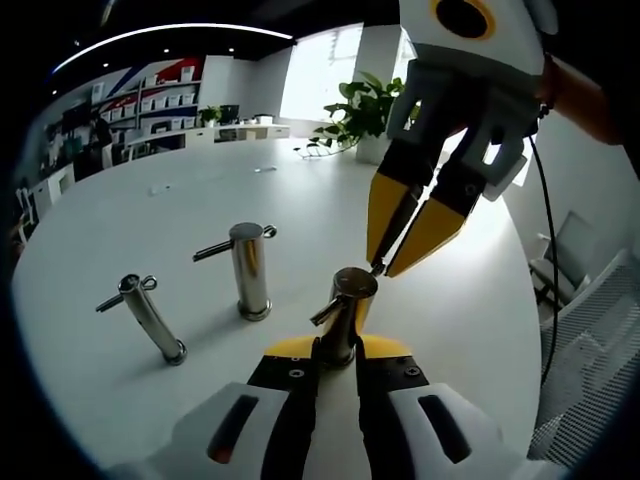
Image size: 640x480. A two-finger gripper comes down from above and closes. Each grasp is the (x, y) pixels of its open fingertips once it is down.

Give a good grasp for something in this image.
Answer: [[210, 257], [298, 291]]

